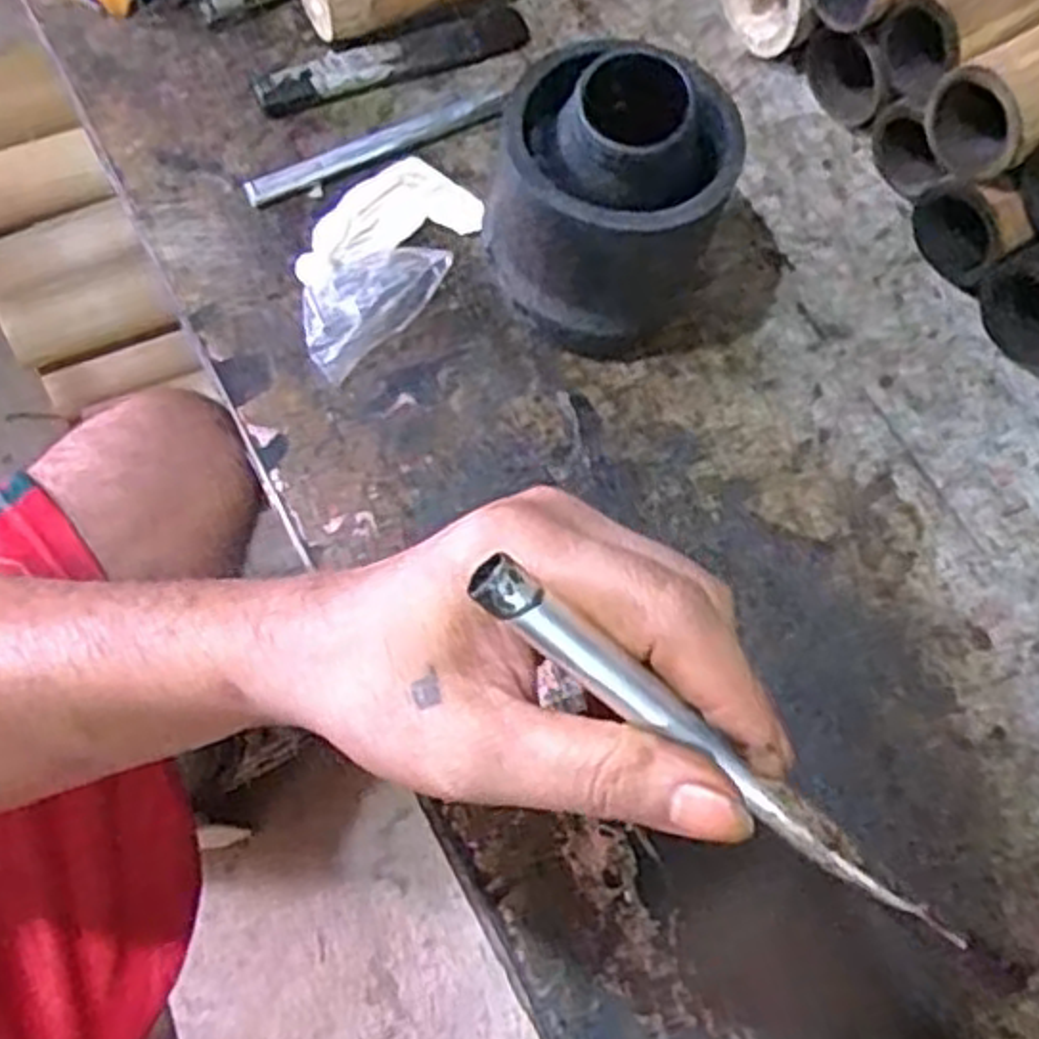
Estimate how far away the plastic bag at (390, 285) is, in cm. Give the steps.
Edges: (473, 192), (312, 362)
Real span ~ 11.7 cm
Span in the image = sqrt((473 - 312)**2 + (362 - 192)**2) = 234 px
Focal length ~ 1070 px
Distance = focal length * real span / span in the image = 1070 * 11.7 / 234 = 53.5 cm
